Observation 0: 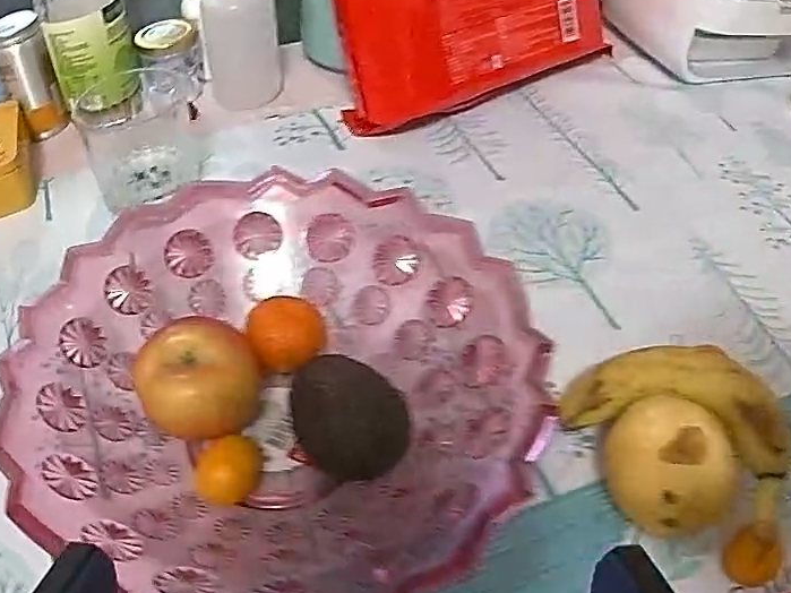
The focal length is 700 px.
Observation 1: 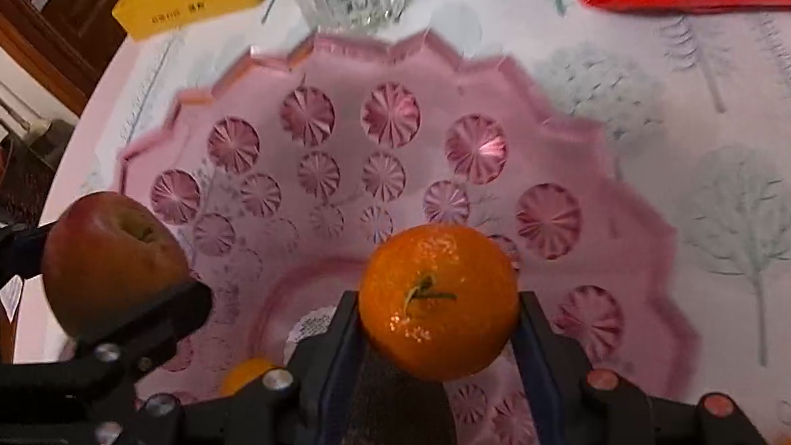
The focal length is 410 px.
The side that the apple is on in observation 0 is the left.
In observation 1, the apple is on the left.
